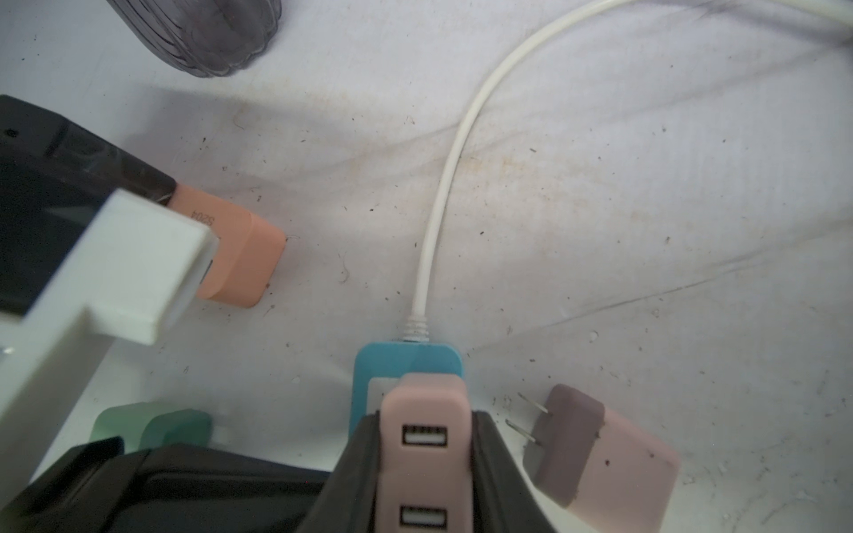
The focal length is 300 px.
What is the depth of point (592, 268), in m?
0.161
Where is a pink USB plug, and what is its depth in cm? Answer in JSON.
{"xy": [424, 496], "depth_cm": 7.7}
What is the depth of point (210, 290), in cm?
15.1
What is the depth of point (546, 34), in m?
0.200
